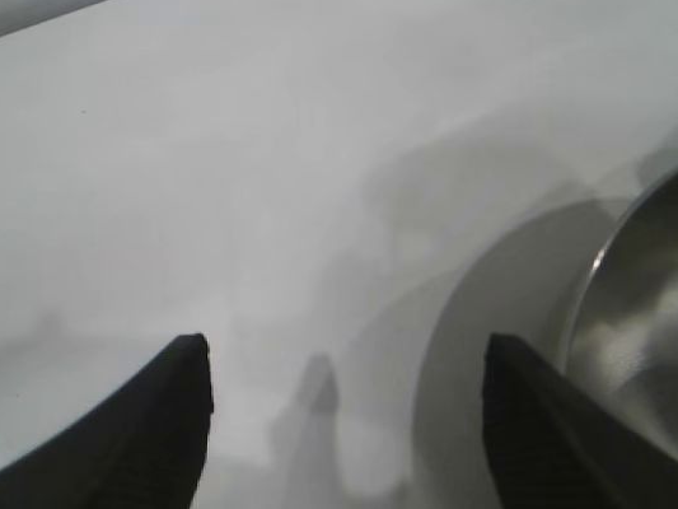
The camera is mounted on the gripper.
### How far away does pixel [511, 471] sit from the point where this was shot?
4.3 in.

### Not the pixel distance, the real one: how far is pixel [256, 307] from pixel [157, 97]?
3.9 in.

### Report the depth value at pixel [256, 307].
10.4 in.

